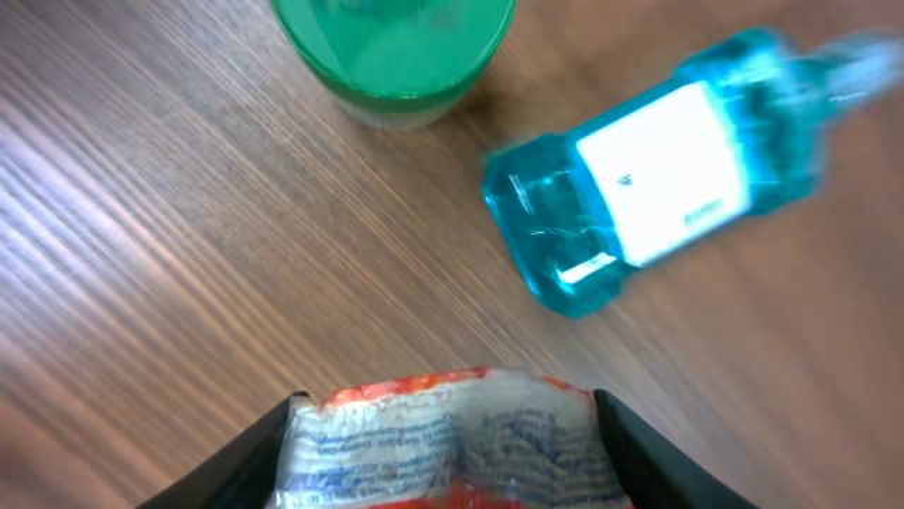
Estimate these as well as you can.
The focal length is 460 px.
> Robot, how far forward along the tool axis is the green lid from your fingertips?
It's 0.065 m.
> End effector frame, image vertical: up or down toward the green lid?
Up from the camera's view.
> sideways offset the green lid vs gripper
0.014 m left or so.
